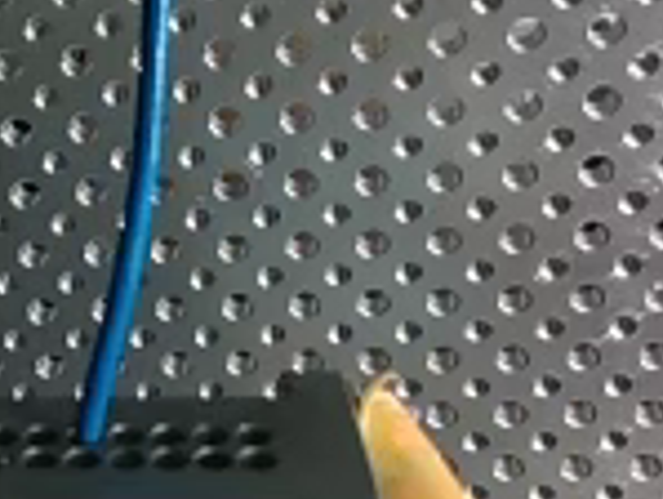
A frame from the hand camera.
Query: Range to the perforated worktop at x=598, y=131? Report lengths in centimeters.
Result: 38.1 cm
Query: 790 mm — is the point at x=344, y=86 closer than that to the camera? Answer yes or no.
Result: yes
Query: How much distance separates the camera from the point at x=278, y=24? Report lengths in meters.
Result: 0.363 m
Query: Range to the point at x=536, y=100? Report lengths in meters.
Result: 0.380 m
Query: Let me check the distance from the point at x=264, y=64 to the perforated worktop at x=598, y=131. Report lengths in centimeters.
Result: 9.2 cm
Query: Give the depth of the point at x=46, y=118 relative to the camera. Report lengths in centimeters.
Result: 37.3 cm
